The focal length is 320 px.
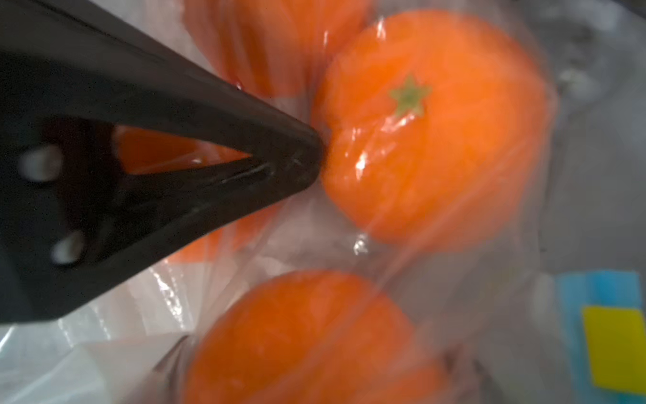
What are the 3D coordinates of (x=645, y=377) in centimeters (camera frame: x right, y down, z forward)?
(10.0, 5.0, 10.6)

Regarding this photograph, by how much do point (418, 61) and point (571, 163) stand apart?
0.234ft

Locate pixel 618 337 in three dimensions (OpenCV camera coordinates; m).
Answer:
(0.095, 0.040, 0.109)

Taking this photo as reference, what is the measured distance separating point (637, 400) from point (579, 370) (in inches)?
0.60

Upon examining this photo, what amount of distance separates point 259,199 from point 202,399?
0.150 feet

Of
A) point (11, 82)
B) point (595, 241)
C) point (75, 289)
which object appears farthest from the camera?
point (595, 241)

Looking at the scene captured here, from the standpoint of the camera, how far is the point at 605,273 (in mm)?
112

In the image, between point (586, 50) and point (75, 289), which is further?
point (586, 50)

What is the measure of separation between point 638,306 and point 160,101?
149 millimetres

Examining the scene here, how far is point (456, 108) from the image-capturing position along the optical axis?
0.089 metres

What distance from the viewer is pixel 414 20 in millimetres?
95

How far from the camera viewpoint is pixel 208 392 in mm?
77

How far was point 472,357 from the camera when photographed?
4.73 inches

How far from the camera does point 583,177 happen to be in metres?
0.115

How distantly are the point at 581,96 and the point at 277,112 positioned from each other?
0.115 metres

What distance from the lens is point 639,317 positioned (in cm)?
10.8

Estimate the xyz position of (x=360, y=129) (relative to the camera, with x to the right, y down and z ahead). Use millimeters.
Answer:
(11, -20, 91)

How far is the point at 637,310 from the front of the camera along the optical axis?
108mm

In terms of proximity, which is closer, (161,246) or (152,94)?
(152,94)

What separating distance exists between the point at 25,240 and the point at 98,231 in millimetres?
14

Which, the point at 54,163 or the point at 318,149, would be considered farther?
the point at 318,149

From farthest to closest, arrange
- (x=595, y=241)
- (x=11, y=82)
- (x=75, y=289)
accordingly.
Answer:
(x=595, y=241) > (x=75, y=289) > (x=11, y=82)

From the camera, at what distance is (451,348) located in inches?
4.74
